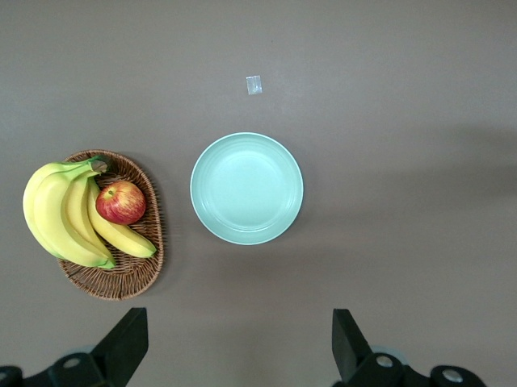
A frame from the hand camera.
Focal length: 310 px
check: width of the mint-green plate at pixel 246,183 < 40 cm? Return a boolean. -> True
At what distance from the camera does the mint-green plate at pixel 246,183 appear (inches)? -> 22.2 in.
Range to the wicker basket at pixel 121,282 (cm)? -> 59.8 cm.
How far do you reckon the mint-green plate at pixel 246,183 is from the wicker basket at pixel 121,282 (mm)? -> 309 mm.
